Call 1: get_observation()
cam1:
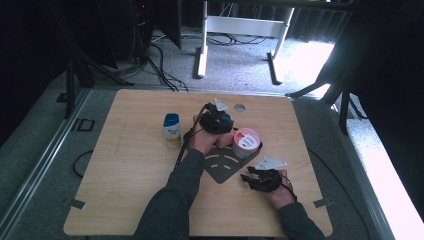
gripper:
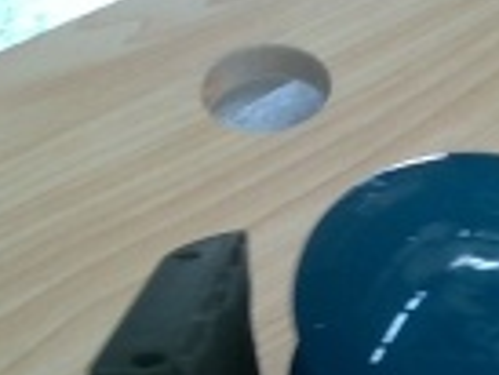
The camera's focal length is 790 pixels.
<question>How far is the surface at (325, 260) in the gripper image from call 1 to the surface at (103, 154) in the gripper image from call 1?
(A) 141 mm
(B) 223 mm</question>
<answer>B</answer>
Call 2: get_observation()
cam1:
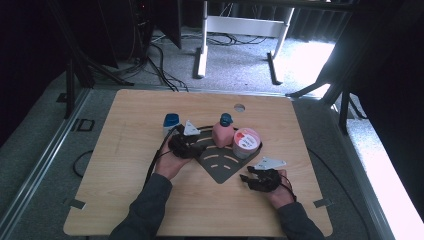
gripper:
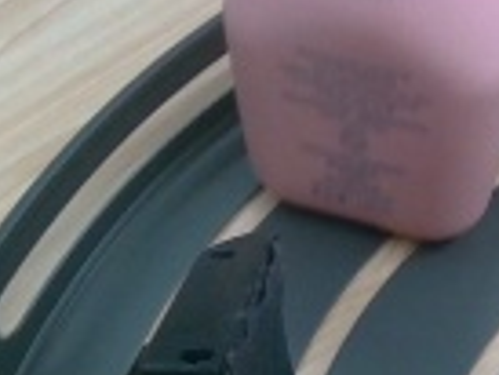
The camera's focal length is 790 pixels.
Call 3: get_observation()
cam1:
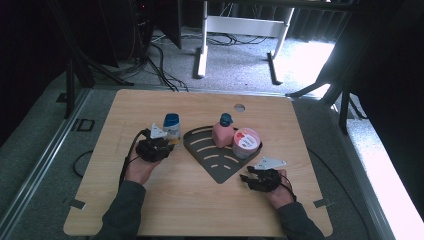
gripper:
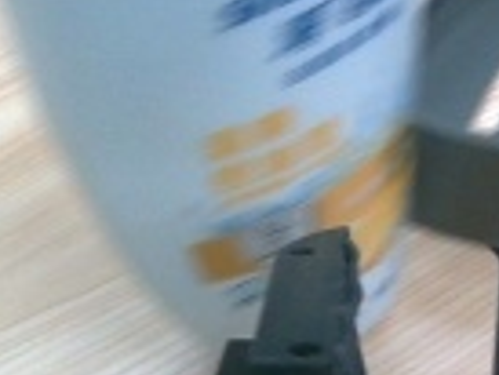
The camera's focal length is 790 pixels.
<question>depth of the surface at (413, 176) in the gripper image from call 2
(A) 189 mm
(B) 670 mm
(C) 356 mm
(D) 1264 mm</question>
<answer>A</answer>
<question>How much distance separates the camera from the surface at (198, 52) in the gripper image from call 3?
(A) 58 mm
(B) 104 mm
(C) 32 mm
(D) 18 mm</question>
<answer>B</answer>
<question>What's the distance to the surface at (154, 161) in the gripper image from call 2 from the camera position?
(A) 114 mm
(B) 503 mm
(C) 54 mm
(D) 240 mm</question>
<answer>D</answer>
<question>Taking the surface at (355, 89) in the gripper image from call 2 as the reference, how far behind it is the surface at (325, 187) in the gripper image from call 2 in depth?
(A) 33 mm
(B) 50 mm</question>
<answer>A</answer>
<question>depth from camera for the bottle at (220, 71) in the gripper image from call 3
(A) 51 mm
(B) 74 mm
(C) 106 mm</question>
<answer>C</answer>
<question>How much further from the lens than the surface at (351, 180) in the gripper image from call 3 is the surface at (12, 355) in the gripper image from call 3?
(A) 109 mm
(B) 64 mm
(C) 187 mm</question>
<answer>B</answer>
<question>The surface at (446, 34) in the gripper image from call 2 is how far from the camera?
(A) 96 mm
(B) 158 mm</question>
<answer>B</answer>
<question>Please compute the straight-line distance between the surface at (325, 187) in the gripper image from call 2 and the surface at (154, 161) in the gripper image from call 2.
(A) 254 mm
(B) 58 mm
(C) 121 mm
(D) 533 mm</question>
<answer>B</answer>
